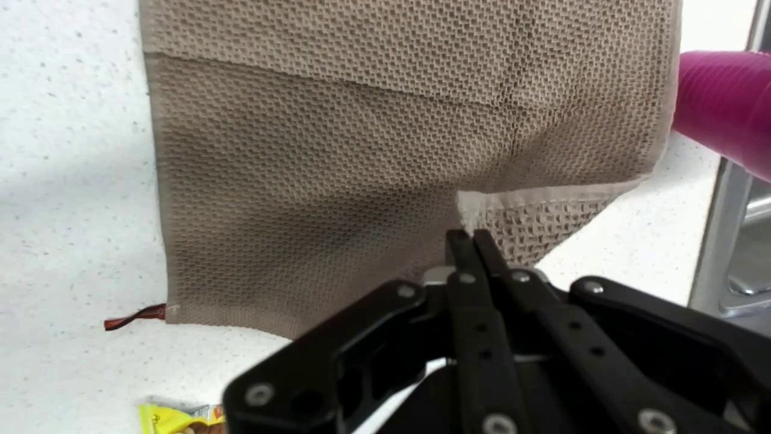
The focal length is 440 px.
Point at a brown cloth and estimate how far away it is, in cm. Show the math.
Position in the image: (346, 109)
Opposite edges: (158, 168), (652, 168)
Apparent size = 652 - 158 = 494 px
Physical size ≈ 32.0 cm
Depth = focal length × physical size / apparent size = 440 × 32.0 / 494 = 28.5 cm
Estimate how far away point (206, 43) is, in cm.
25.1
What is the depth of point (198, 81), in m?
0.26
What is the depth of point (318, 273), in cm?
34.2
